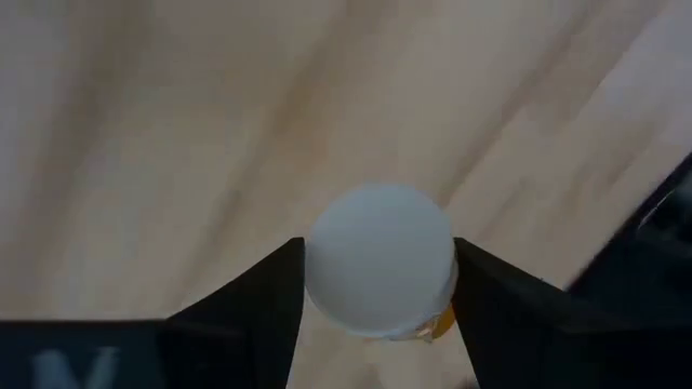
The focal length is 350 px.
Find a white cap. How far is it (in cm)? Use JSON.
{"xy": [381, 242], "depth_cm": 9.8}
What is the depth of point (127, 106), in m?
0.163
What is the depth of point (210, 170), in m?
0.189
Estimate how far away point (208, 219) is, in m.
0.202
